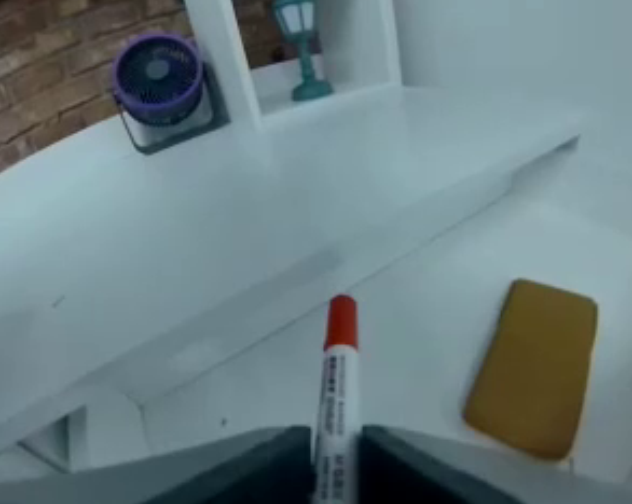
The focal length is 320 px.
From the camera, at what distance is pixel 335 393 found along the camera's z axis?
11.9cm

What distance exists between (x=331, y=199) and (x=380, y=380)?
144 millimetres

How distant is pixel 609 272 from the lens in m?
0.261

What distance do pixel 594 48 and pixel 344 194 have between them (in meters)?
0.445

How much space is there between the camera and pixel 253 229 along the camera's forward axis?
0.218 m

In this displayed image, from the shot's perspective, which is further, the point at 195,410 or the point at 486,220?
the point at 486,220

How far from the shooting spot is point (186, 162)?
0.420m

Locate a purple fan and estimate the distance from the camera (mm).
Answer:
[158,91], 486 mm

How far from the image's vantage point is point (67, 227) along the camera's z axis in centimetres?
32.9

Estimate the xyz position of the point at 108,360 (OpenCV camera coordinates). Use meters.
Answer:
(-0.103, 0.053, 0.143)

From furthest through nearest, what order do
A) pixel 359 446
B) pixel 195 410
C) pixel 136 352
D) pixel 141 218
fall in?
pixel 141 218 → pixel 195 410 → pixel 136 352 → pixel 359 446

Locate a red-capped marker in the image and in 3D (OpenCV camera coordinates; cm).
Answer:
(333, 352), at (0.7, 4.3, 13.4)

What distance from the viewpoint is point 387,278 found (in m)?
0.331

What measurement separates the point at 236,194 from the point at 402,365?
0.654ft

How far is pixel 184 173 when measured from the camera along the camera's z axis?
1.234 feet

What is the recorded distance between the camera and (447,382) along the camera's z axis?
0.225m

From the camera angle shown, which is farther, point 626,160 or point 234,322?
point 626,160

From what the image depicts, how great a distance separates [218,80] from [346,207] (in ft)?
1.533

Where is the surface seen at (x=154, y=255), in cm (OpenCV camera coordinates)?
(-11.6, 0.2, 22.2)
